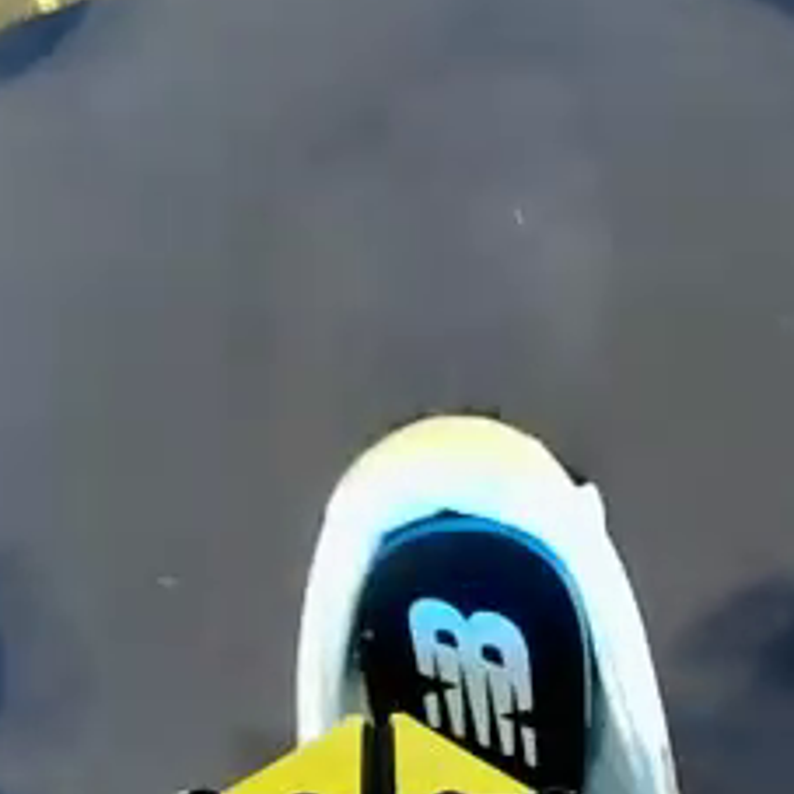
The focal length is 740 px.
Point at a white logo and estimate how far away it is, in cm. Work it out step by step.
Pixel: (477, 655)
Endpoints: (432, 687), (530, 679)
Apparent size = sqrt((530 - 432)**2 + (687 - 679)**2) = 98 px
Physical size ~ 2.6 cm
Depth = focal length * physical size / apparent size = 740 * 2.6 / 98 = 19.6 cm
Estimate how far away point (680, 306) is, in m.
0.269
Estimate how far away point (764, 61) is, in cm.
29.3
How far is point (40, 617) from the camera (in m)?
0.280
